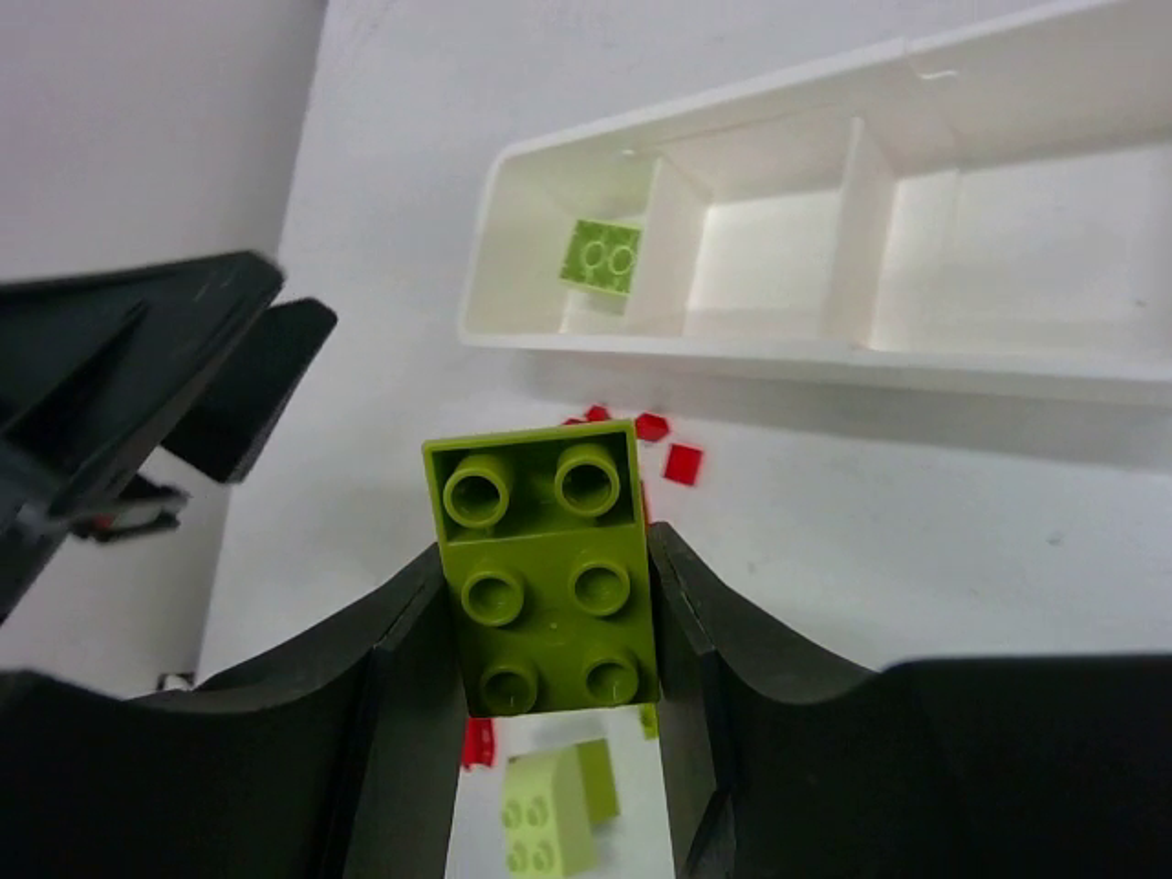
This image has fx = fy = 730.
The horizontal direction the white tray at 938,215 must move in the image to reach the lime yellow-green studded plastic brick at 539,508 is left.
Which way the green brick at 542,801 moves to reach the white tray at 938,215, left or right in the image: right.
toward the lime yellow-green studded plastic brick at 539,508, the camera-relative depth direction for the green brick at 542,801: closer
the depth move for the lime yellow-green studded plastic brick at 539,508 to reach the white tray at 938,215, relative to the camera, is farther
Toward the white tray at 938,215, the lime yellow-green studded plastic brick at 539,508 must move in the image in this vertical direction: up.
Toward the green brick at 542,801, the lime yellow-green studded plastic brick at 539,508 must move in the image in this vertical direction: down.
